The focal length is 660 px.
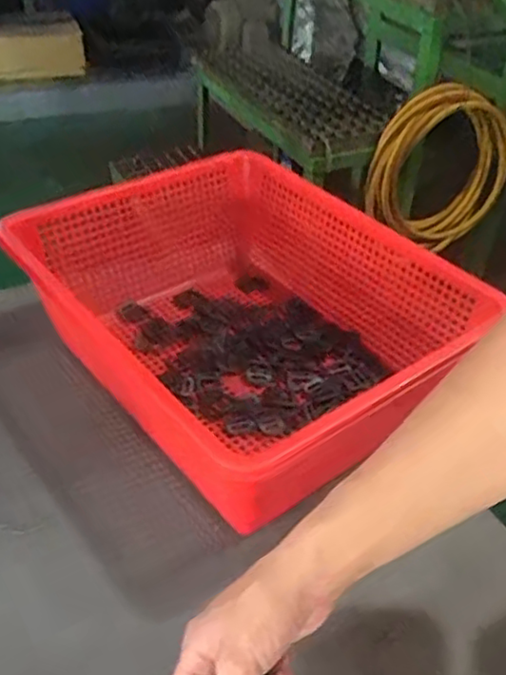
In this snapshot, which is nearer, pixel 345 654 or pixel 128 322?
pixel 345 654

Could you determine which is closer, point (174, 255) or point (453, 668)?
point (453, 668)

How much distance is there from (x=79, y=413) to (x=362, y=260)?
0.32m

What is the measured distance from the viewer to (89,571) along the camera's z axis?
49.1 centimetres

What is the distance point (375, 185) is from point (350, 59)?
109.7cm

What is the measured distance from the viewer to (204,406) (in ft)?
2.01

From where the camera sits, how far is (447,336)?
606 millimetres

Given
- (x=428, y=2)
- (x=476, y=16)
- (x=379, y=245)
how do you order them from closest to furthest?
(x=379, y=245)
(x=428, y=2)
(x=476, y=16)

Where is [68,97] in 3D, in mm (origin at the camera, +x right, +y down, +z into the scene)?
(-675, -881, 2528)

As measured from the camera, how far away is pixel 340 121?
1.41 meters

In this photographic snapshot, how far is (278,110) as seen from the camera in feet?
4.84

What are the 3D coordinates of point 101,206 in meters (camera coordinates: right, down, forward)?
(-0.150, -0.129, 0.675)

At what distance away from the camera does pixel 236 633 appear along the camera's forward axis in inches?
13.38

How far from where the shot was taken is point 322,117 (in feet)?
4.73

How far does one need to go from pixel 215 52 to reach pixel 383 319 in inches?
65.20

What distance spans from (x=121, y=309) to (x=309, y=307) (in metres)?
0.20

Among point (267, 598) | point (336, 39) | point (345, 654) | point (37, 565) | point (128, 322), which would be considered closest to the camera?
point (267, 598)

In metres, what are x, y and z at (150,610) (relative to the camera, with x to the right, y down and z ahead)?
(-0.074, 0.197, 0.469)

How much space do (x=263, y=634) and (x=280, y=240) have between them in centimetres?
50.3

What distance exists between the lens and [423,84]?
54.94 inches

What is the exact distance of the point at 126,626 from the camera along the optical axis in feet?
1.51

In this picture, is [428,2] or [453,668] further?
[428,2]

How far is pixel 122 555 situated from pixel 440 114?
117.9cm
